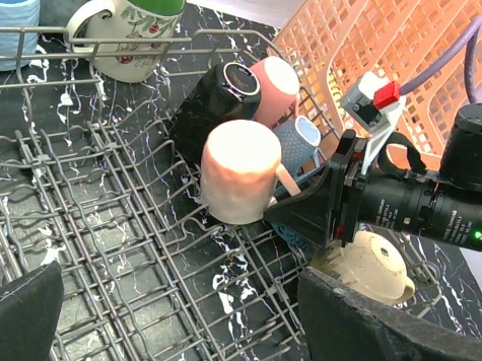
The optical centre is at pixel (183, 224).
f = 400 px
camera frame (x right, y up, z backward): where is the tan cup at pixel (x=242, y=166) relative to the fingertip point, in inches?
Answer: 2.4, 3.1, -10.2
